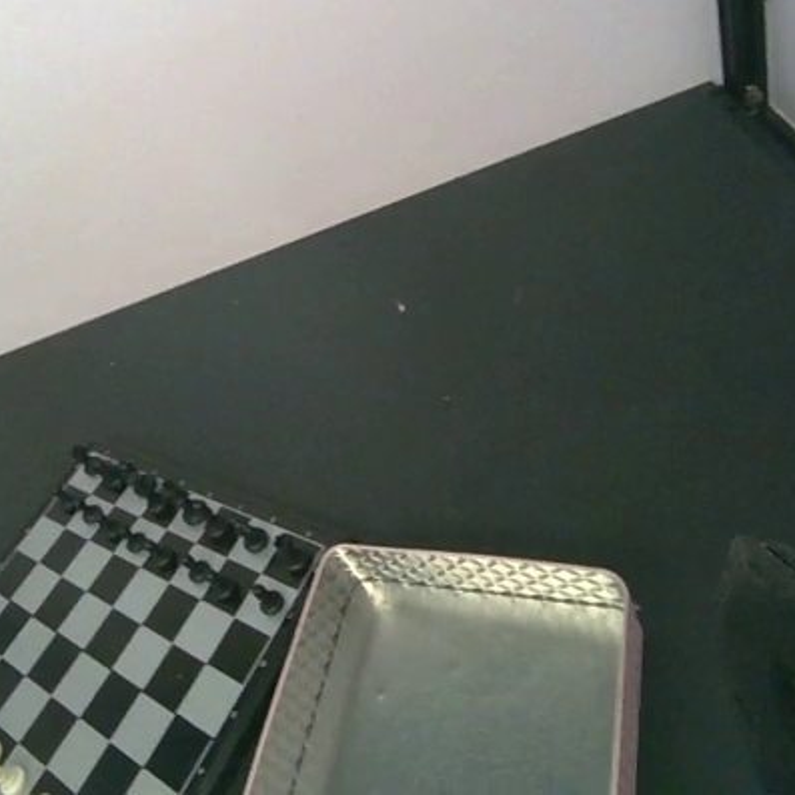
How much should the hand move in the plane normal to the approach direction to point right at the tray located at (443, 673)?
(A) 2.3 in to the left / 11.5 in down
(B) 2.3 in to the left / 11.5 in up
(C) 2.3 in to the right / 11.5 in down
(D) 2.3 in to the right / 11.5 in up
C
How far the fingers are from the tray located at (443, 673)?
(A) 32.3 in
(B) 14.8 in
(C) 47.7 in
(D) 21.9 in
B
